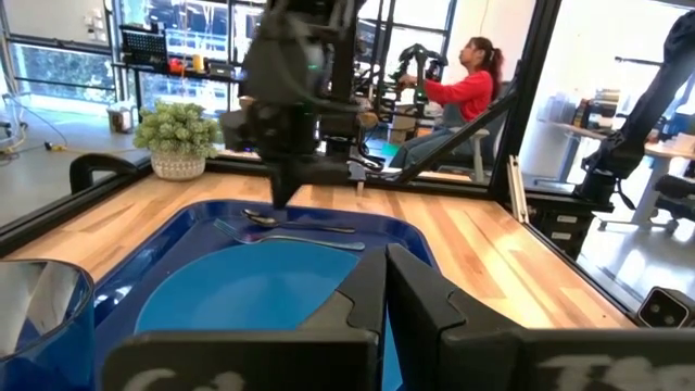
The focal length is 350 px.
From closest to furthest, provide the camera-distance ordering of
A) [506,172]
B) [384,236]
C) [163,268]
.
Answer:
[163,268] → [384,236] → [506,172]

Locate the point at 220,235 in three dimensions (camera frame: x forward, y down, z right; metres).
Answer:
(0.482, 0.050, -0.178)

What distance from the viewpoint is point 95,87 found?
3452 mm

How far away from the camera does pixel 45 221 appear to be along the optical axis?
1.427 ft

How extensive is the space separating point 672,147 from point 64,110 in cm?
562.2

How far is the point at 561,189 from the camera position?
0.842 m

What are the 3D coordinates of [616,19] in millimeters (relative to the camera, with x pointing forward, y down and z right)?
(3281, -1695, 2503)

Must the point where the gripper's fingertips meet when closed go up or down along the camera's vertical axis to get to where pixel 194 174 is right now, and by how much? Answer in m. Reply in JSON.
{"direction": "up", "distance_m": 0.065}

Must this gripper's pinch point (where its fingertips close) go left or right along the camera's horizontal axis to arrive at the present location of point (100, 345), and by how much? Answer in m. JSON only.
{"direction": "left", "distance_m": 0.217}

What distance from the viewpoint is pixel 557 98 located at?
3502 millimetres

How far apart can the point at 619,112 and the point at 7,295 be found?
423.7 cm

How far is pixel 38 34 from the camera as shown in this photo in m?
3.257

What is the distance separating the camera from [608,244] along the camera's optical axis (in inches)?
109.38

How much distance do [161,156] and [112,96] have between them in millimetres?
3660

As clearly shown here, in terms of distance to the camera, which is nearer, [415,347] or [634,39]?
[415,347]

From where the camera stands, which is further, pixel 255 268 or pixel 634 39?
pixel 634 39

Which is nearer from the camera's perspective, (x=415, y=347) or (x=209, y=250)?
(x=415, y=347)

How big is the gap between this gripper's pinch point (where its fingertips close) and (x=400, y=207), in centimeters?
56.4

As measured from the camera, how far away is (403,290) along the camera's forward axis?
0.080 meters

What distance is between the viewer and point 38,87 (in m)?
3.408

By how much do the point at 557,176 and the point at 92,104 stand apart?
4.874 meters

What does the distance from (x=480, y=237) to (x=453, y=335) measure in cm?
57.5

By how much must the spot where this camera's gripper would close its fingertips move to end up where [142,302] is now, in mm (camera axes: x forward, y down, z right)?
(230, 82, -213)

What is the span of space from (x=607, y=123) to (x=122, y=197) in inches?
151.33

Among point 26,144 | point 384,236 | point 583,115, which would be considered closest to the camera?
point 384,236

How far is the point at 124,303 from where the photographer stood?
33.5 centimetres

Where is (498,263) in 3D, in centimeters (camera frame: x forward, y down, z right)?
(51.3, 9.5, 21.7)
